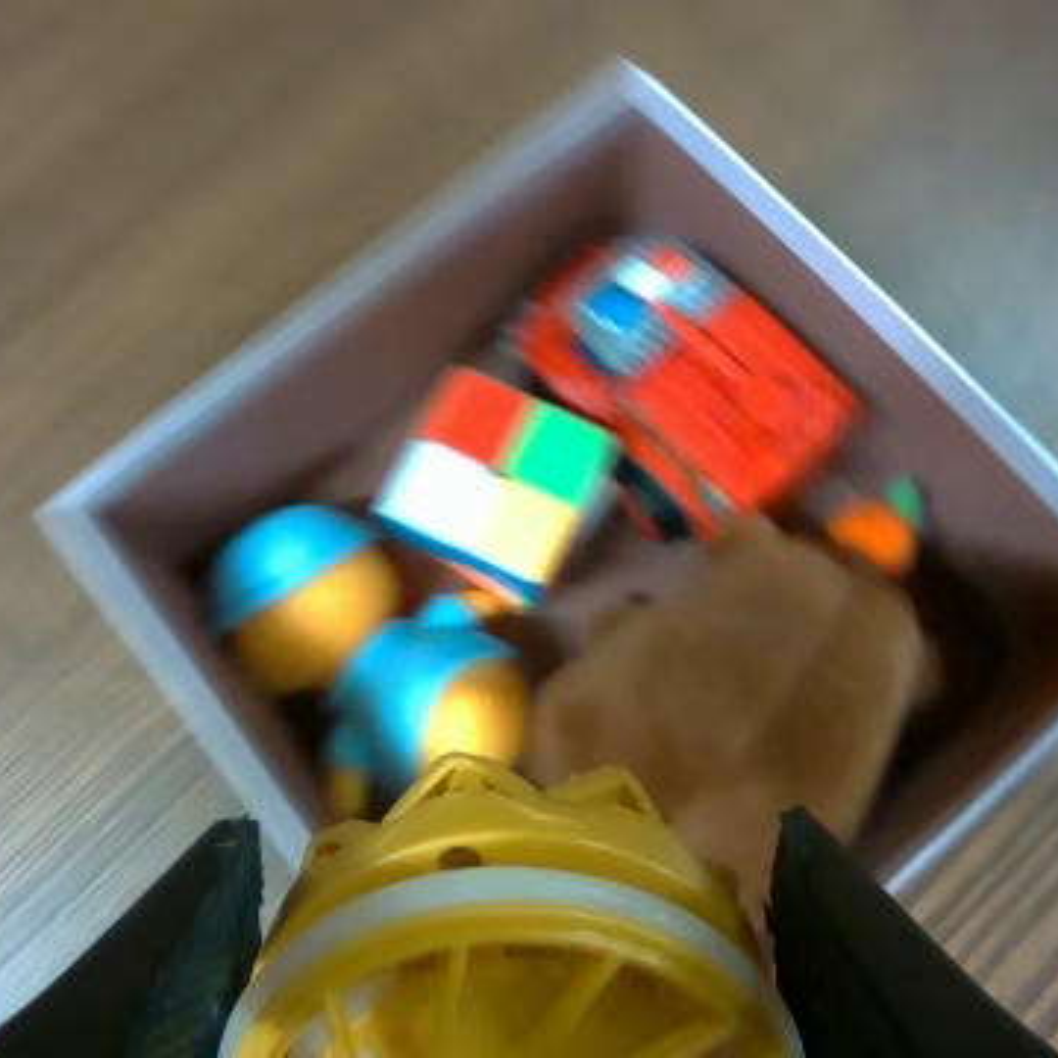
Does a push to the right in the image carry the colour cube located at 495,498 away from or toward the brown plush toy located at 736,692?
toward
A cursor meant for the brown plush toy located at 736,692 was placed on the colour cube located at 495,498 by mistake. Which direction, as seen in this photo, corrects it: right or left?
right
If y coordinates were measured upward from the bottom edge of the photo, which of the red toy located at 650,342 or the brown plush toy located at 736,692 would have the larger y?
the red toy
